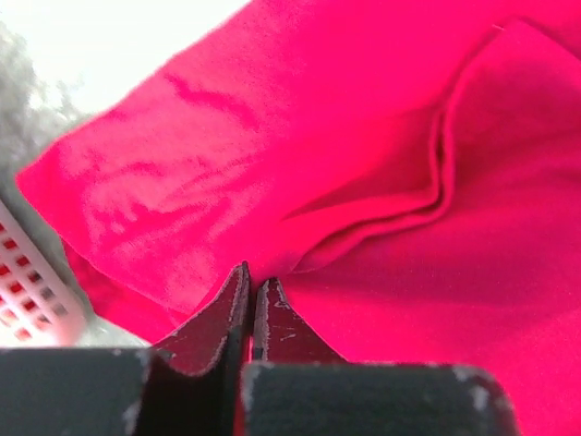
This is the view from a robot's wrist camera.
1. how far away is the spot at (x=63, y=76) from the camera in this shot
7.5in
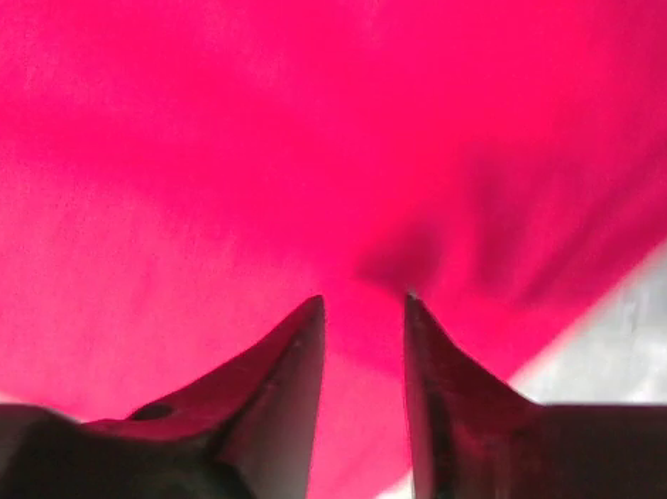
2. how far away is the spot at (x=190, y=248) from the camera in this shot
6.5in
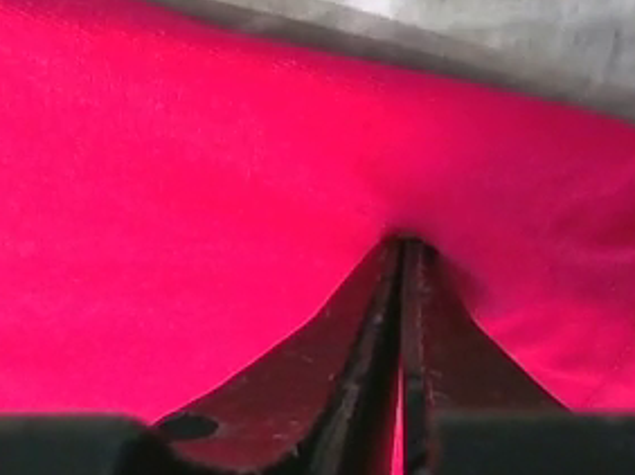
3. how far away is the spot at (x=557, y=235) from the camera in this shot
5.4in
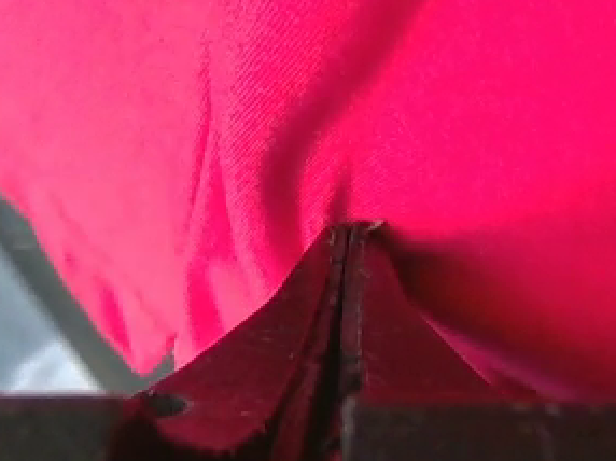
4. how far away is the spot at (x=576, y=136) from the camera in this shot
4.0in
